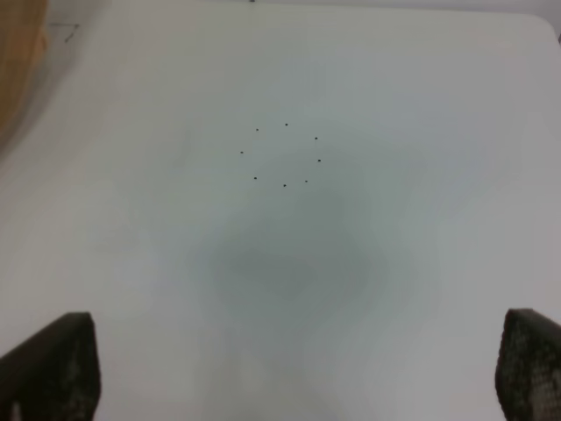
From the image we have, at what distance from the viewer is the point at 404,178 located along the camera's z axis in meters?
0.507

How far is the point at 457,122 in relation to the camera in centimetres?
56.0

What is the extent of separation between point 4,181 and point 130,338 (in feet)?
0.671

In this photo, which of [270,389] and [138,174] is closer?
[270,389]

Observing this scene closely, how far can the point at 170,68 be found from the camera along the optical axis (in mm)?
604

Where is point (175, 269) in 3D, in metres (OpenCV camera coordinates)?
(-0.087, 0.047, 0.434)

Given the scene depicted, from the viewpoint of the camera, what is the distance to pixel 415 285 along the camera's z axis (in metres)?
0.433

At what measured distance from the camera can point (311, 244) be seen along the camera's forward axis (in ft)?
1.494

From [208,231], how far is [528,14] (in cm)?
53.3

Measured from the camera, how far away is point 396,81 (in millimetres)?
601

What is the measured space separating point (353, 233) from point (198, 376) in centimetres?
17.7

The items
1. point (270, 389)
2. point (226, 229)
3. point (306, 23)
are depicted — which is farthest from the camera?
point (306, 23)

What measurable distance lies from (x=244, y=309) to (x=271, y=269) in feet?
0.137

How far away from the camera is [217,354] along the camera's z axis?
389 mm

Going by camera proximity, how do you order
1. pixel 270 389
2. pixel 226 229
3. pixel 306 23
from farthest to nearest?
pixel 306 23 > pixel 226 229 > pixel 270 389

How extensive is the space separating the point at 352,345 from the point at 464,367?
0.081 m

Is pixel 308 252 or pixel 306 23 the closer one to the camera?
pixel 308 252

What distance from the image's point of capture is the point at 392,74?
609mm

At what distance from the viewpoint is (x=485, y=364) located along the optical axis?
393 millimetres

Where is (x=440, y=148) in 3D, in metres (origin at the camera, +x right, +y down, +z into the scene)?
(0.157, -0.062, 0.534)

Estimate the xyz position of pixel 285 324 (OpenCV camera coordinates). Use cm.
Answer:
(0.2, 8.6, 40.7)

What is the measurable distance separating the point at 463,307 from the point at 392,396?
3.80 inches

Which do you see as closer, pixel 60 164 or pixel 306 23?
pixel 60 164
